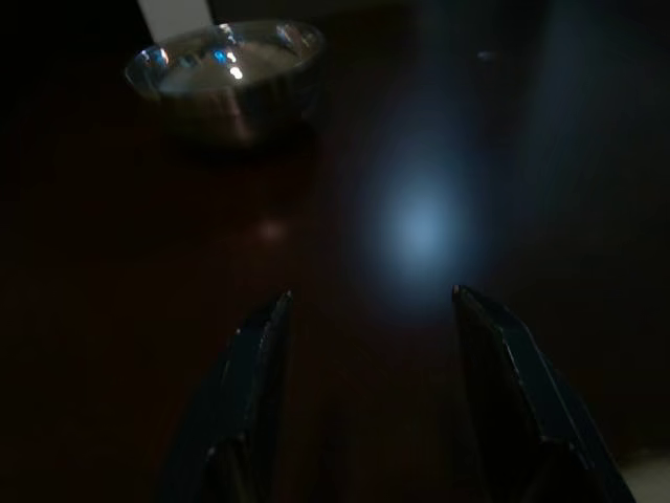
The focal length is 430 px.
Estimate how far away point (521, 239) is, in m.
0.222
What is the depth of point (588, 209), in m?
0.236
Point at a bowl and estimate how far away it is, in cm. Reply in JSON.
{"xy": [225, 71], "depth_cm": 36.9}
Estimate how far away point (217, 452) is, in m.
0.064
